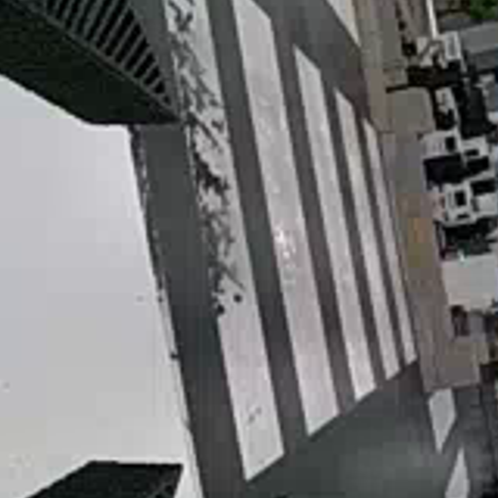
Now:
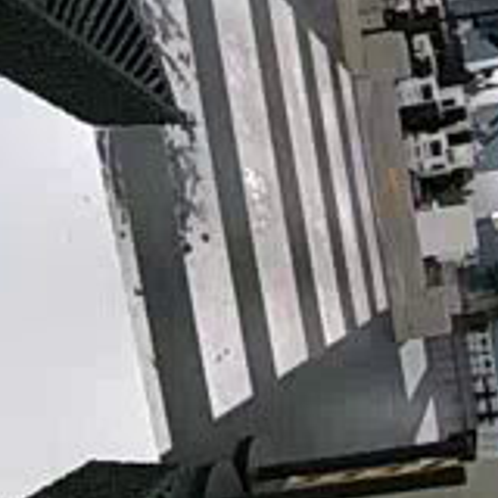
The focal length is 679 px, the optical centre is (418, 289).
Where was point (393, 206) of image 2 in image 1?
[419, 257]
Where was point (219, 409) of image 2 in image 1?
[251, 470]
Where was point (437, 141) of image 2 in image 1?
[461, 191]
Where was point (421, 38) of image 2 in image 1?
[444, 92]
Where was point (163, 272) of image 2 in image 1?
[197, 334]
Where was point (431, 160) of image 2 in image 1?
[455, 210]
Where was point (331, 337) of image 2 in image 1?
[361, 391]
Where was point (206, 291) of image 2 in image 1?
[239, 352]
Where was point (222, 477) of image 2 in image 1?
out of view
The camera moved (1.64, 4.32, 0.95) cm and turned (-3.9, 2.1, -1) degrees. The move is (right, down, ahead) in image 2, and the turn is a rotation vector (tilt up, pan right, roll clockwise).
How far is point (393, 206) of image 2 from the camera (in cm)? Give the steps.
In image 1: (419, 257)
Lens distortion: small
Corrected for the turn = (419, 257) rotated by (3.9, -2.1, 1) degrees = (395, 210)
Shift in y = 210 - 206 = 4 px, too small to triangulate
Depth by eye ≈ 721.9 cm
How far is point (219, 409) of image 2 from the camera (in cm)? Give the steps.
In image 1: (251, 470)
Lens distortion: small
Corrected for the turn = (251, 470) rotated by (3.9, -2.1, 1) degrees = (224, 420)
Shift in y = 420 - 409 = 11 px
Pixels from centre = 420 - 289 = 131 px
Depth = (focal length · move down - pixels from centre · move ahead) / shift = (679 · 4.32 - 131 · 0.95) / 11 = (2933.28 - 124.45) / 11 = 2808.83 / 11 = 255.3 cm
